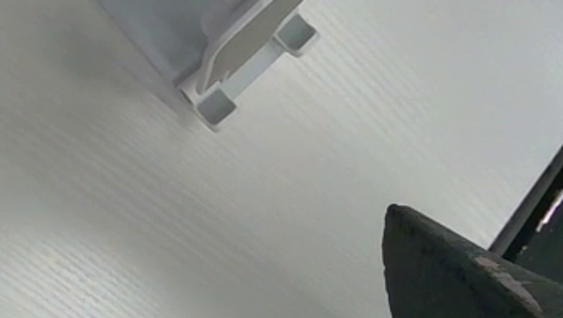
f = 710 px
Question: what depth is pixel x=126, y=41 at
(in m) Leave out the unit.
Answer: 0.31

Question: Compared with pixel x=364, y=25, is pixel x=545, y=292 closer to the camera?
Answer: Yes

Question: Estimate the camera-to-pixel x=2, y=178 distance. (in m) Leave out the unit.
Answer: 0.29

